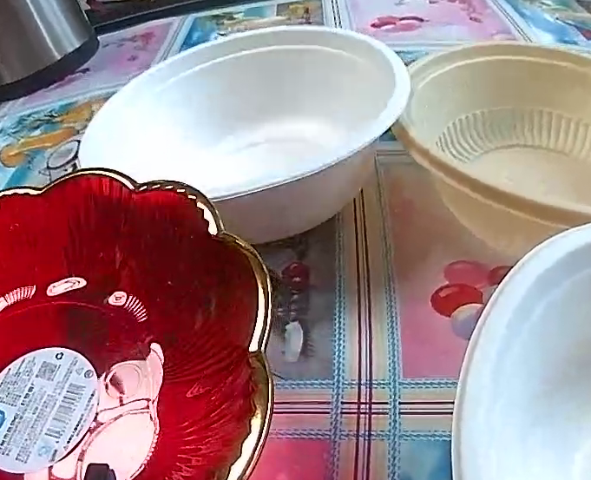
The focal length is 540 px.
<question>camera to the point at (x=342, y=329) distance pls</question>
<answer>19.8 centimetres.</answer>
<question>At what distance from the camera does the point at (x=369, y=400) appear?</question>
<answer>Roughly 17.5 centimetres.</answer>
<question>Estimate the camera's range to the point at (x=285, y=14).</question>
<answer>Roughly 46.0 centimetres from the viewpoint.</answer>
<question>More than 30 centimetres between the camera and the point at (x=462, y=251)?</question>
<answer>no</answer>
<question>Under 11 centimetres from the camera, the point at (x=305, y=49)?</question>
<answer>no</answer>
